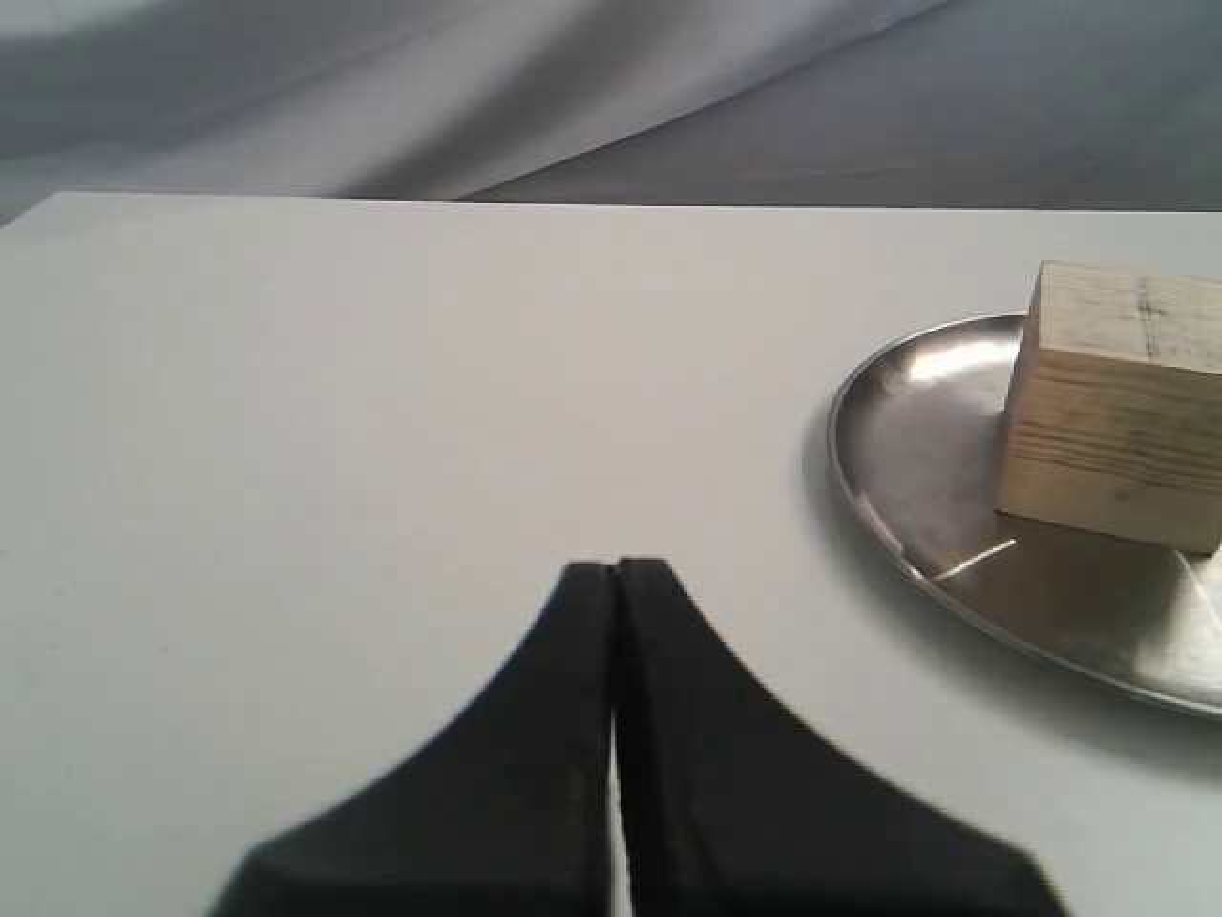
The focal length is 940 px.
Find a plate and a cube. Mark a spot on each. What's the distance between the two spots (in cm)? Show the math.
Plate: at (919, 478), depth ≈ 40.9 cm
Cube: at (1110, 405), depth ≈ 35.2 cm
Difference in the image plane ≈ 6.0 cm
Depth difference = 40.9 - 35.2 = 5.7 cm
Total distance = √(difference in the image plane² + depth difference²) = √(6.0² + 5.7²) = 8.3 cm
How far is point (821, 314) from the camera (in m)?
0.537
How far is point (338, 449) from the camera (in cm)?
44.9
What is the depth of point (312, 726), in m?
0.321
